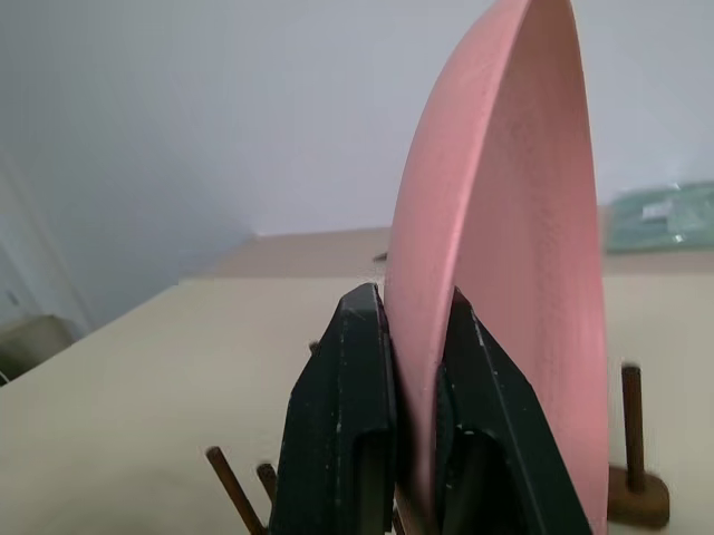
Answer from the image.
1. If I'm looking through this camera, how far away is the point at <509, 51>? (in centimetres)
7.0
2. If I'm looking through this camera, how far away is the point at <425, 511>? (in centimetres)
6.3
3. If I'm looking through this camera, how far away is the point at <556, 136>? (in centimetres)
18.1
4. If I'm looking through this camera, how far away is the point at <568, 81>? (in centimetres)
16.6
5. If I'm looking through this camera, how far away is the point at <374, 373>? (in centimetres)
6.1
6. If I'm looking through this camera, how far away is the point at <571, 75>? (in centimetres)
16.4
